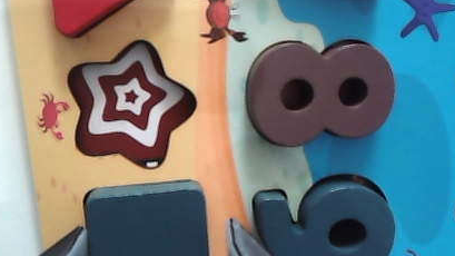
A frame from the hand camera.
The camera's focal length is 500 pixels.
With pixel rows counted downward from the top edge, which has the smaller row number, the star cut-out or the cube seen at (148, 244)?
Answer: the star cut-out
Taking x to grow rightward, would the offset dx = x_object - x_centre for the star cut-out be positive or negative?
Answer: negative
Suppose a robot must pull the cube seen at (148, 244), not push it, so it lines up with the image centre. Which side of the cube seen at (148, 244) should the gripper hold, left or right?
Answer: right
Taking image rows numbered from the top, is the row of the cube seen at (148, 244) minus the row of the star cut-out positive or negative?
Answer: positive
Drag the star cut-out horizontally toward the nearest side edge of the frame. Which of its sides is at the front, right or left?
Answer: left
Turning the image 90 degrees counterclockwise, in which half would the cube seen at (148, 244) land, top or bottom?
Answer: bottom
